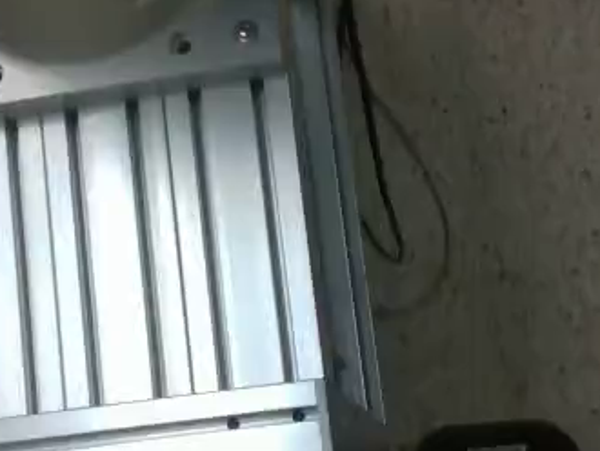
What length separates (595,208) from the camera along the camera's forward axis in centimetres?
124.1

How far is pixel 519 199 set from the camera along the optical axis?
4.116 feet

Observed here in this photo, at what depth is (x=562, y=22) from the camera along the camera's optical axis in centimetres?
128.8

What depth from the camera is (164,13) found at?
0.498 metres

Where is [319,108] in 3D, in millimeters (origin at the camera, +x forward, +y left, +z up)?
(1164, -20, 121)

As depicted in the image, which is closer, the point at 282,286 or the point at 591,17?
the point at 282,286

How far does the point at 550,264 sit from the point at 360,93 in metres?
0.289

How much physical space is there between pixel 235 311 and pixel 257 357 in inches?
0.90

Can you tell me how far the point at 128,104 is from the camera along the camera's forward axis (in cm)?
51.9

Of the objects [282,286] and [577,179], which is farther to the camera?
[577,179]

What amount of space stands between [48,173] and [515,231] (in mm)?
813

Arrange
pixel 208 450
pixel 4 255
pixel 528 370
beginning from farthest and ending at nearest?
1. pixel 528 370
2. pixel 4 255
3. pixel 208 450

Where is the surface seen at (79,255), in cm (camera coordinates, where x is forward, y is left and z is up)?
(50.7, 10.2, -1.4)

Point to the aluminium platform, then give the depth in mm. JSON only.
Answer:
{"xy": [84, 306], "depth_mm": 501}

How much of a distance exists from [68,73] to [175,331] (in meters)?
0.127

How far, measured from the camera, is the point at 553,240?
1.240m

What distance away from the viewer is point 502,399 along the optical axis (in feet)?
3.989

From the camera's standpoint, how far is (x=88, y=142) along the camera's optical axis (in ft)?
1.699
